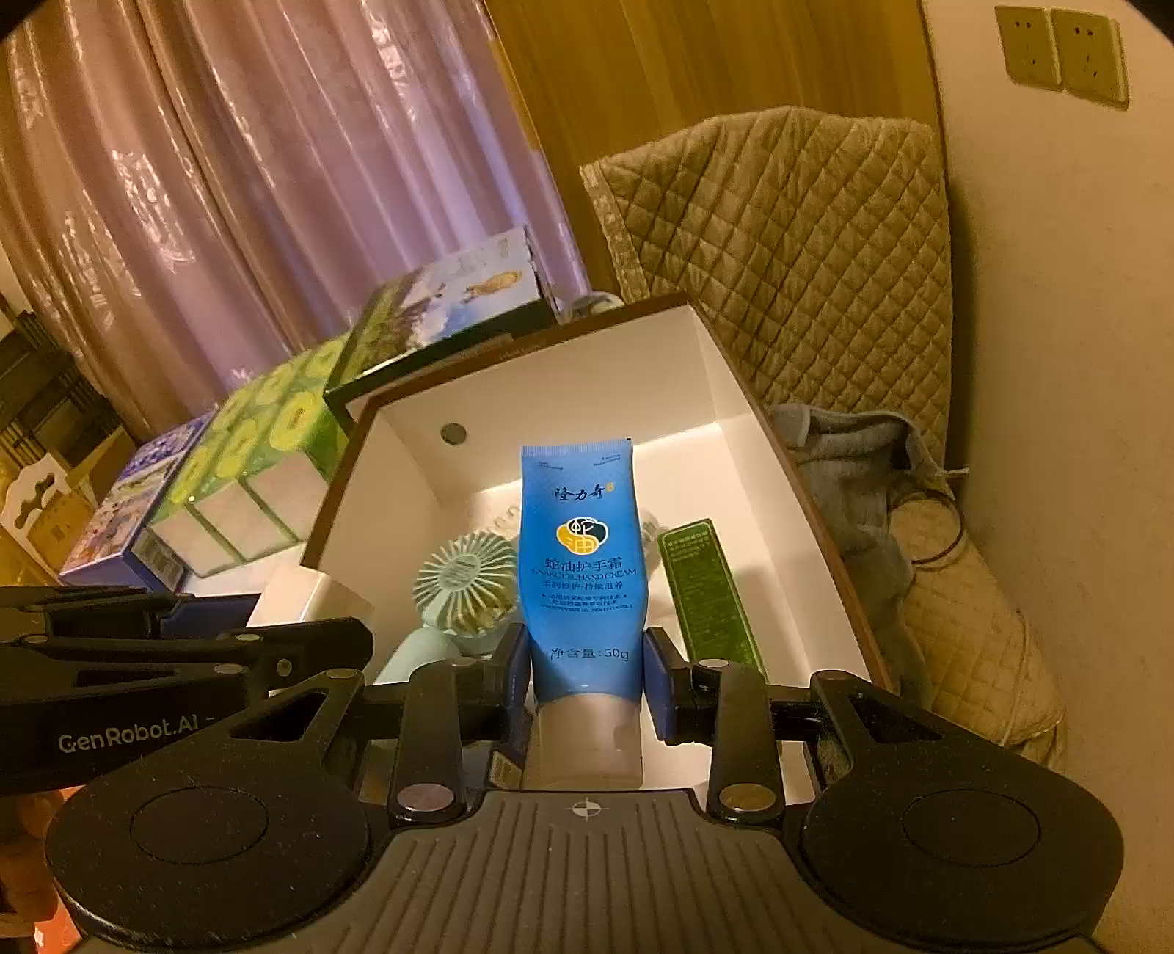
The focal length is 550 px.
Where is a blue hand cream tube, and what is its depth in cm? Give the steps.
Position in the image: (580, 555)
Edges: (524, 614), (645, 614)
Span in the image = 645 - 524 = 121 px
True span ≈ 3.2 cm
Distance from the camera = focal length · true span / span in the image = 550 · 3.2 / 121 = 14.5 cm
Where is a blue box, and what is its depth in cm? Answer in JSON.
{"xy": [116, 551], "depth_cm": 45.4}
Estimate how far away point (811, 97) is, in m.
0.45
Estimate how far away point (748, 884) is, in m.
0.04
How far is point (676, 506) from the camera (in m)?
0.37
